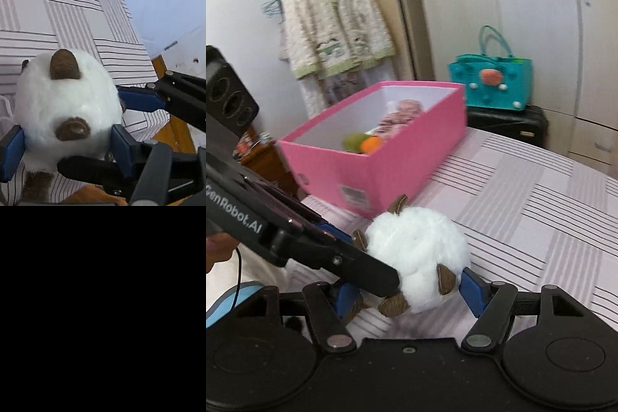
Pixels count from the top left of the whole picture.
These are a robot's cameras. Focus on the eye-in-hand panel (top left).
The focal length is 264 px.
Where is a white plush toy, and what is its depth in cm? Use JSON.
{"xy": [68, 104], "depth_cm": 14.7}
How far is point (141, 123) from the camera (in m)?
0.372
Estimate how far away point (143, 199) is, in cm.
6.2
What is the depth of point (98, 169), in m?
0.133
